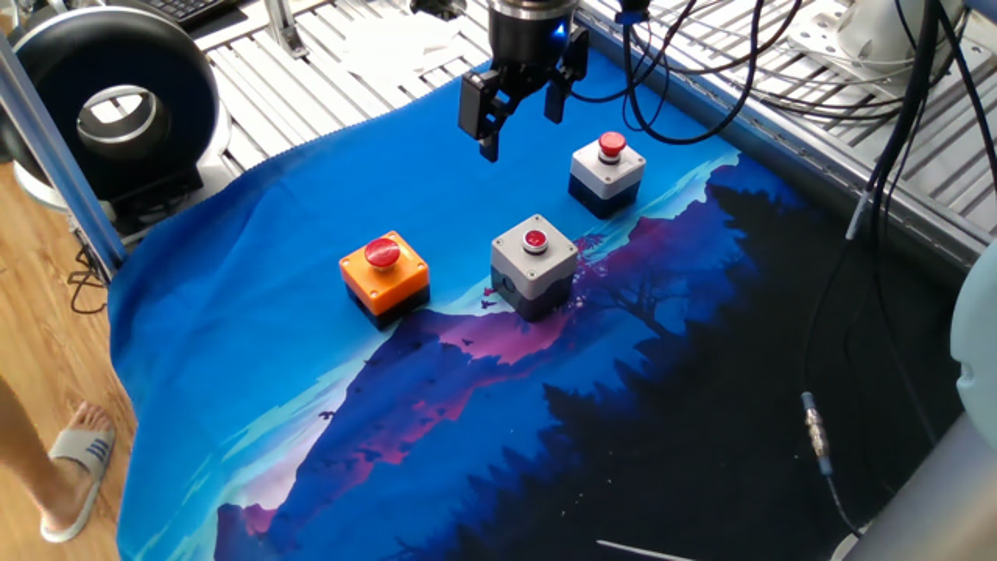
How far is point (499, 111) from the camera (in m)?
0.674
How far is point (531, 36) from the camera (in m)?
0.613
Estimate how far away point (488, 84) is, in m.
0.638
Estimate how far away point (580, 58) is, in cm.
70.8
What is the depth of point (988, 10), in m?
0.358
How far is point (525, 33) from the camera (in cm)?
61.2
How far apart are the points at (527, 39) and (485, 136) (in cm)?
10.9
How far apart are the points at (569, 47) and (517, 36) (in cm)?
10.0
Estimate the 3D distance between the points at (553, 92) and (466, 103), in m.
0.121
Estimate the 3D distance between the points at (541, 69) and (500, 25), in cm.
7.4
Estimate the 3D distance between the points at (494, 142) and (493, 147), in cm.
0.6
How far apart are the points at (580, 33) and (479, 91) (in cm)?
12.6
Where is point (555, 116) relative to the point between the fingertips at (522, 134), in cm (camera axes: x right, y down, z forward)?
3.5, -2.2, 1.3
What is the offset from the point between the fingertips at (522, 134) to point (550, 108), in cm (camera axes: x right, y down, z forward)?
3.0, -3.0, 1.2
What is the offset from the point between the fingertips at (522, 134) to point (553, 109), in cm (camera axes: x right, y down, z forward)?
3.3, -2.8, 0.9
